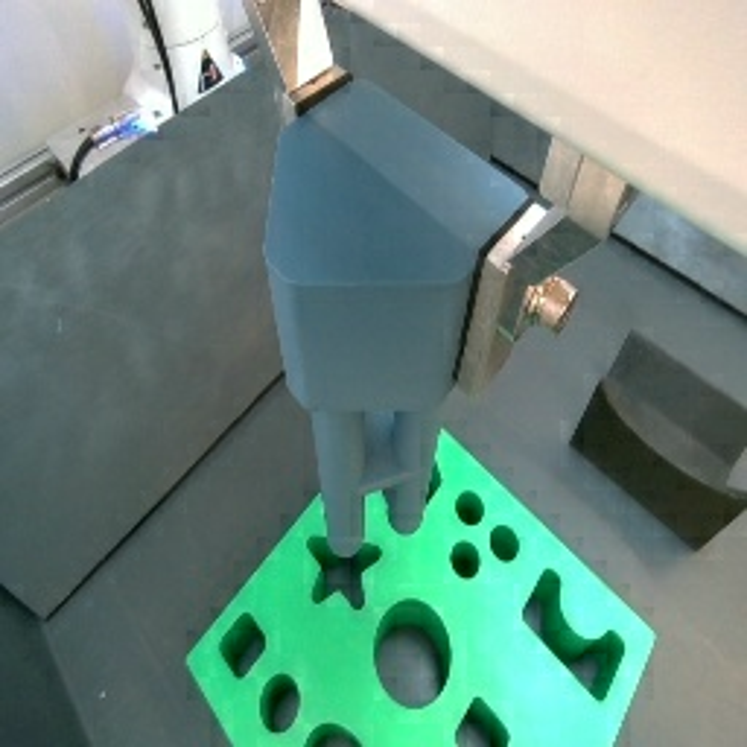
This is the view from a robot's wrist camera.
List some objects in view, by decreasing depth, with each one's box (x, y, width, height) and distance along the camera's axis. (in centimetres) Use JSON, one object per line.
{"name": "dark gray curved block", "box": [572, 333, 175, 216], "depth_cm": 41.6}
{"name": "green board with holes", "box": [187, 432, 467, 315], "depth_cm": 30.1}

